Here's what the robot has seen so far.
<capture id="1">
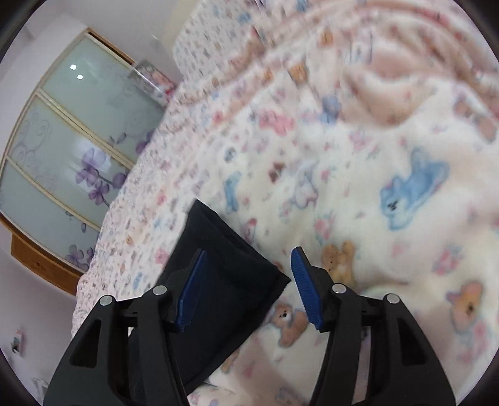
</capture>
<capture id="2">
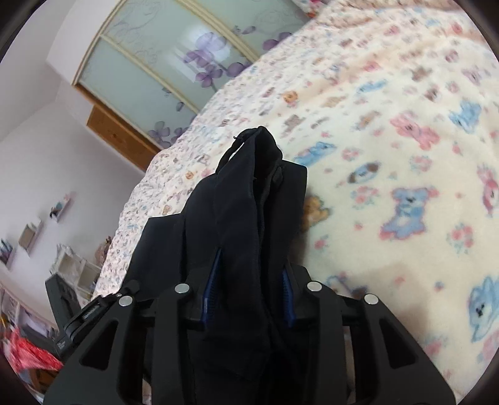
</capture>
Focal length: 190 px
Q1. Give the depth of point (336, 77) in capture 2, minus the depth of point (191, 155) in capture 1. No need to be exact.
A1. -165mm.

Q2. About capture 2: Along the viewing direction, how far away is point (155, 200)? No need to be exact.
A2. 635mm.

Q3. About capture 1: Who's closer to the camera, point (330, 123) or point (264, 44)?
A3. Point (330, 123).

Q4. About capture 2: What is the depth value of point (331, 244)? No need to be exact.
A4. 123mm.

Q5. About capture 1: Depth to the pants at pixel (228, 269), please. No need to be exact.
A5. 172mm.

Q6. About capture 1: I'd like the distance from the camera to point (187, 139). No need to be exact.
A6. 472mm.

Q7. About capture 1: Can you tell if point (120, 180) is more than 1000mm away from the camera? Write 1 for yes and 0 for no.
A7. 1

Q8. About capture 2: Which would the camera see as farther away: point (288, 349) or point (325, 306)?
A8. Point (288, 349).

